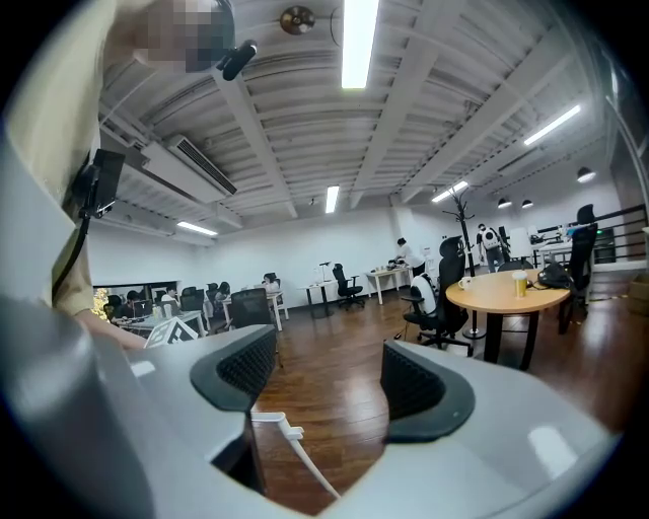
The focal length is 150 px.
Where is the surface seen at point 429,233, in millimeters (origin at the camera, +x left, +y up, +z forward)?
(-3199, 630, 4193)

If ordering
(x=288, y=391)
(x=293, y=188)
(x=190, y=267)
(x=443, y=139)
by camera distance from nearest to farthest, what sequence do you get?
(x=288, y=391)
(x=443, y=139)
(x=293, y=188)
(x=190, y=267)

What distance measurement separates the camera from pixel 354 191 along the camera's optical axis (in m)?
3.302

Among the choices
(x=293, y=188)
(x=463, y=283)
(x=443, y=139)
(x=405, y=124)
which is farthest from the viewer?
(x=293, y=188)

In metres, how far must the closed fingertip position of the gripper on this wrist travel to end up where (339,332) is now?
2.501

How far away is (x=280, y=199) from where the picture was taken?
3.594 metres

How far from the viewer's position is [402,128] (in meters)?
1.782

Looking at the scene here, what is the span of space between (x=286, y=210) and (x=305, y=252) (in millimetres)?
1349

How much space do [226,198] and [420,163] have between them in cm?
433.9

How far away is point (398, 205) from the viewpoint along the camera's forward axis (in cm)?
422.3

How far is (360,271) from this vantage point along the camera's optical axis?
4.141 m

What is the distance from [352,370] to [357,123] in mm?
3021

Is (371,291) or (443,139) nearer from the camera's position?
(443,139)

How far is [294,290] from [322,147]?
3.361 m

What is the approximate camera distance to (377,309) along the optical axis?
9.853 ft

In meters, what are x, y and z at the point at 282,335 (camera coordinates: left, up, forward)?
(0.780, -1.455, 2.507)

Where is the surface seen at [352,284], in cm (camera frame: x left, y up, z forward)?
(-71.6, -82.0, 405.9)

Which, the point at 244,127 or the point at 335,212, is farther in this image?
the point at 335,212

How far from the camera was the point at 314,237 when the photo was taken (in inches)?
164.02

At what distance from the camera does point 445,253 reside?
1064 mm

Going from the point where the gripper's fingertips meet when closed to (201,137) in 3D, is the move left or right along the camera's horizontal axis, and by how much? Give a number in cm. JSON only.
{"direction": "left", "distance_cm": 156.0}

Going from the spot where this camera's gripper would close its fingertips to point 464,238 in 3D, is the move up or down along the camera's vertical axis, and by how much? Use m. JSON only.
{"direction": "up", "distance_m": 0.221}

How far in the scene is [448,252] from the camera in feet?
3.470

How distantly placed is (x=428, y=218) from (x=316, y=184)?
357.6 cm

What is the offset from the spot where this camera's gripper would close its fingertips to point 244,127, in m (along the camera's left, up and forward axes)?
(0.835, 1.374, 1.104)

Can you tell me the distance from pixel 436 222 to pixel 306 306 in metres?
4.729

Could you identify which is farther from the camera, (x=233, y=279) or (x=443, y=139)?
(x=233, y=279)
